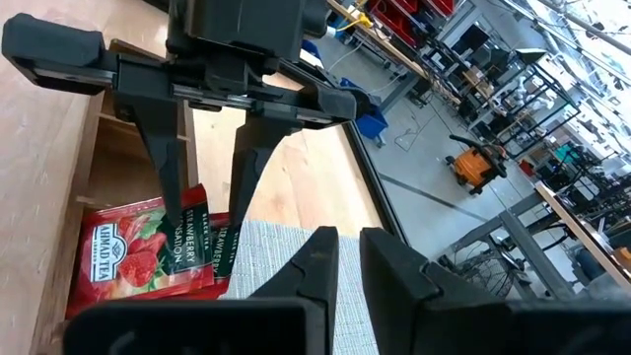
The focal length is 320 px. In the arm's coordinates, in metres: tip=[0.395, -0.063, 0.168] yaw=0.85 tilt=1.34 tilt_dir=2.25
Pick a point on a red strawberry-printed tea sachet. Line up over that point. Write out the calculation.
Red strawberry-printed tea sachet: at (145, 259)
Spot straight below the gripper: below the image
Gap right in the image ≈ -0.051 m
Gap up in the image ≈ 0.037 m
Image right, in the arm's axes = (cos(yaw), sin(yaw)) = (cos(0.85), sin(0.85)) = (0.660, 0.751)
Image up, in the arm's axes = (-sin(yaw), cos(yaw)) = (-0.751, 0.660)
Move = gap right * image right + gap up * image up = -0.051 * (0.660, 0.751) + 0.037 * (-0.751, 0.660) = (-0.061, -0.014) m
New position = tip + move = (0.395, -0.063) + (-0.061, -0.014) = (0.334, -0.077) m
Length of the move = sqrt((-0.061)^2 + (-0.014)^2) = 0.063 m
Lined up before moving (within 0.02 m)? 0.063 >= 0.02, so no
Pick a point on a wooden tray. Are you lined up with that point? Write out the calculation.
Wooden tray: at (114, 177)
Spot straight below the gripper: below the image
Gap right in the image ≈ -0.101 m
Gap up in the image ≈ 0.130 m
Image right, in the arm's axes = (cos(yaw), sin(yaw)) = (cos(0.85), sin(0.85)) = (0.660, 0.751)
Image up, in the arm's axes = (-sin(yaw), cos(yaw)) = (-0.751, 0.660)
Move = gap right * image right + gap up * image up = -0.101 * (0.660, 0.751) + 0.130 * (-0.751, 0.660) = (-0.164, 0.010) m
New position = tip + move = (0.395, -0.063) + (-0.164, 0.010) = (0.231, -0.053) m
Length of the move = sqrt((-0.164)^2 + 0.010^2) = 0.164 m
Lined up (within 0.02 m)? 0.164 >= 0.02, so no
